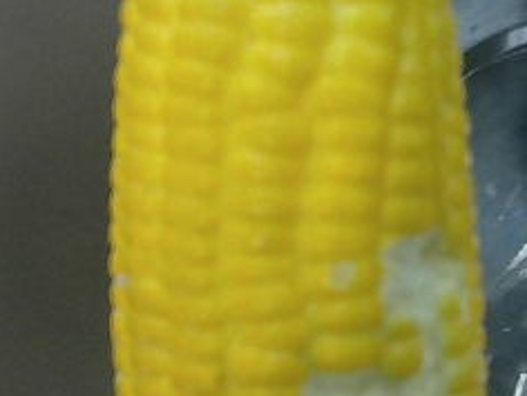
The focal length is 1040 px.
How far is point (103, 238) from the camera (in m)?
0.35
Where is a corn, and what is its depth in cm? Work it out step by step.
Location: (295, 307)
Edges: (112, 223), (472, 223)
Span in the image = 472 − 112 = 360 px
True span ≈ 4.1 cm
Distance from the camera = focal length × true span / span in the image = 1040 × 4.1 / 360 = 11.8 cm
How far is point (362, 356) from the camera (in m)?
0.11
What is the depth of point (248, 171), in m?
0.11
